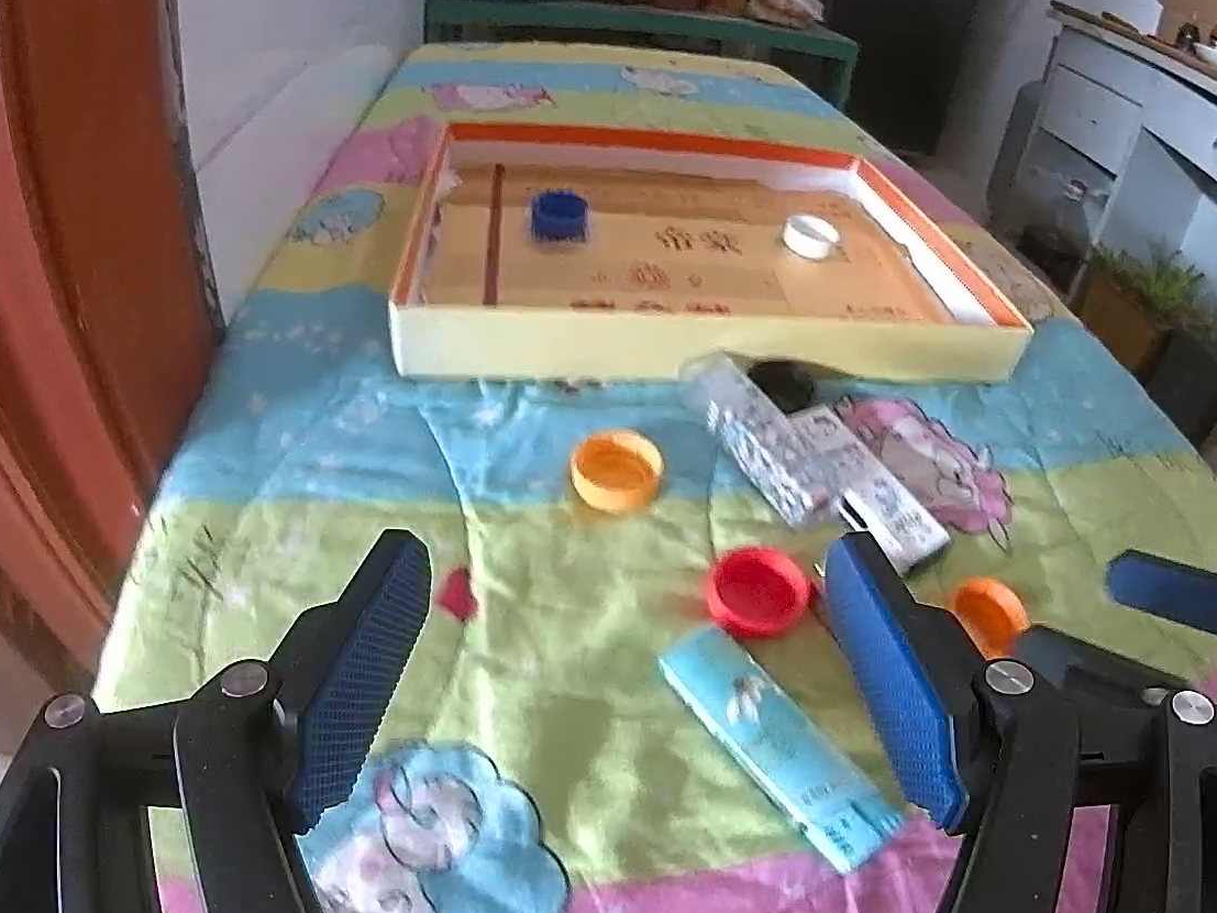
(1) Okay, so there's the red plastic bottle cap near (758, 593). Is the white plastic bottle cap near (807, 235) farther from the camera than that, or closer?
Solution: Farther
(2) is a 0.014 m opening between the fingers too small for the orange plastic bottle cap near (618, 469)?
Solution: Yes
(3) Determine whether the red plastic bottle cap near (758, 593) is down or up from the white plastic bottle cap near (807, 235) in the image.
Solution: Down
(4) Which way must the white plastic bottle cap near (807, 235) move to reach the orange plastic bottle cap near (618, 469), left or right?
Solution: Left
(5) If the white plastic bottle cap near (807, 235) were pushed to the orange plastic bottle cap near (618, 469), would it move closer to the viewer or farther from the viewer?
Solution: Closer
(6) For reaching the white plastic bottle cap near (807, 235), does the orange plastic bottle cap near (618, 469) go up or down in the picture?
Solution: Up
